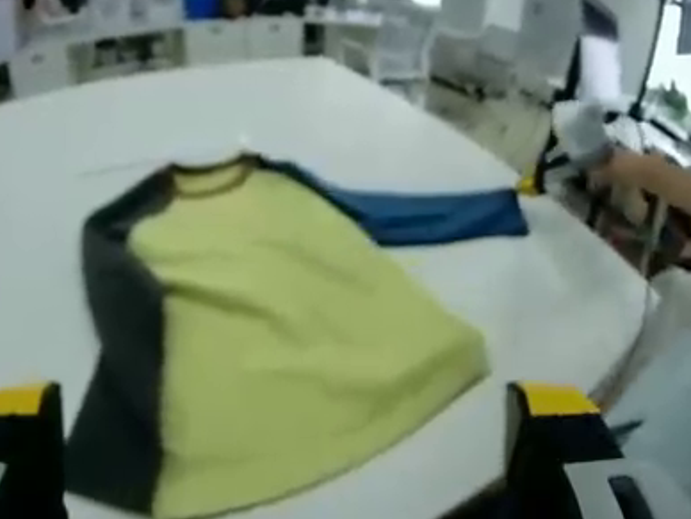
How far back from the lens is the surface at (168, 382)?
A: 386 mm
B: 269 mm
B
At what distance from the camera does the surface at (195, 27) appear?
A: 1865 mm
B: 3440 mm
A
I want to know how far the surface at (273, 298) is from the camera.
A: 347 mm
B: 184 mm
A
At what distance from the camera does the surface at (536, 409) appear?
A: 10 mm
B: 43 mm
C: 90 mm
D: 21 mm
C
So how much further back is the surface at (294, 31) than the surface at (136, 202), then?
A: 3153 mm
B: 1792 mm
B
